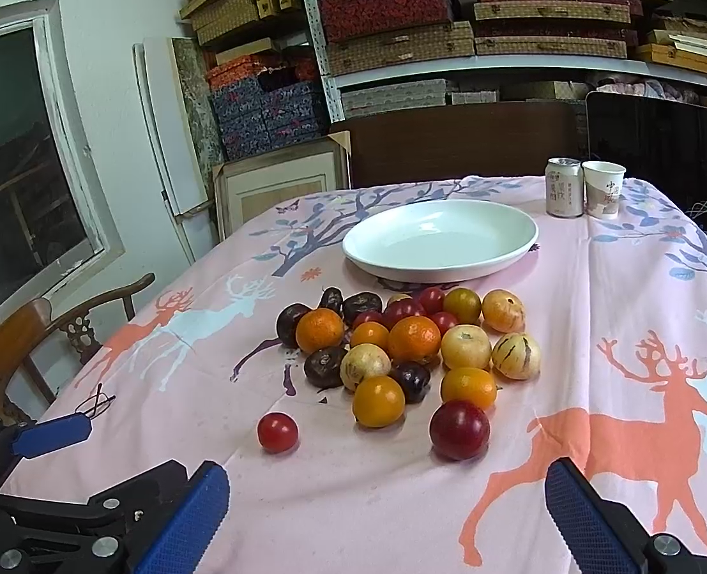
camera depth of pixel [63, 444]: 18.2 cm
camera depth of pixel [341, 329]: 36.5 cm
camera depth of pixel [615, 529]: 5.9 cm
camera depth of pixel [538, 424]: 23.9 cm
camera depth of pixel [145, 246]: 143.4 cm
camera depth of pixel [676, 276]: 34.0 cm
